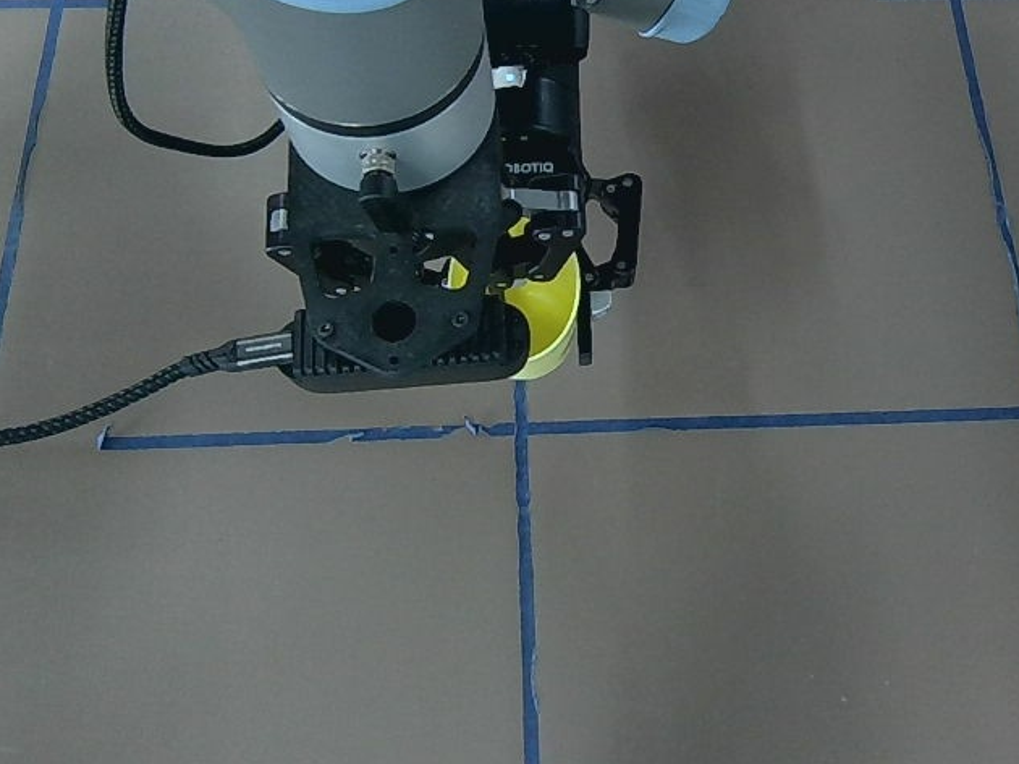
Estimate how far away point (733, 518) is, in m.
0.816
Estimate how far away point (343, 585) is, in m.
0.784
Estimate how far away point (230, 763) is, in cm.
73.3
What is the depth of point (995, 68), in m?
0.994
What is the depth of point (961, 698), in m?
0.770
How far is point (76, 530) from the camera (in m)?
0.789
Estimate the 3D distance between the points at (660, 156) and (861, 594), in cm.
38.3
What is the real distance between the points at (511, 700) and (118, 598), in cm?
28.2
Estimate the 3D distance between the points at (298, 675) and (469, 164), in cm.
49.7
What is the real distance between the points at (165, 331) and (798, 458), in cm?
49.1
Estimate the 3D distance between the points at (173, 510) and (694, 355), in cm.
40.0
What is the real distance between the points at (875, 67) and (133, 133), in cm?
63.5
